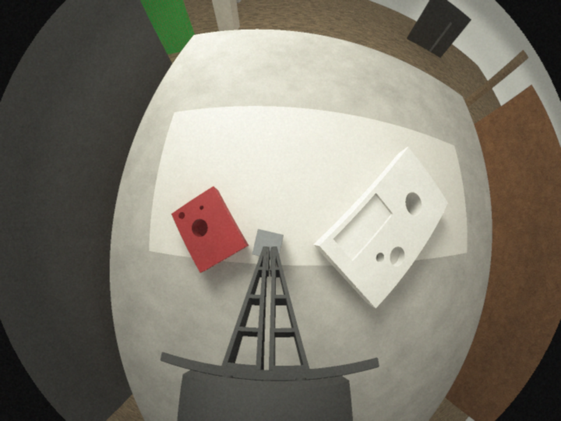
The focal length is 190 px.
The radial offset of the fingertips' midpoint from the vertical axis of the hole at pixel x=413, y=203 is 0.185 m.
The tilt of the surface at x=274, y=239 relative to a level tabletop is 0 degrees.
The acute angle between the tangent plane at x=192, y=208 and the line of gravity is 90 degrees.
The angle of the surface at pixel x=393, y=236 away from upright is 90 degrees.
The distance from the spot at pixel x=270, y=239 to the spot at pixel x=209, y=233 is 0.066 m.
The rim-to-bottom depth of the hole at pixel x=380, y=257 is 0.015 m.
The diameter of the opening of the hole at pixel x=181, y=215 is 0.009 m.
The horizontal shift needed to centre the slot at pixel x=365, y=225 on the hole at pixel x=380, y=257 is 0.041 m.
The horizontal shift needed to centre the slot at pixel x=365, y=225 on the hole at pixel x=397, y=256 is 0.058 m.
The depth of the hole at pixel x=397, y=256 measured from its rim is 0.012 m.
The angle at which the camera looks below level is 82 degrees.
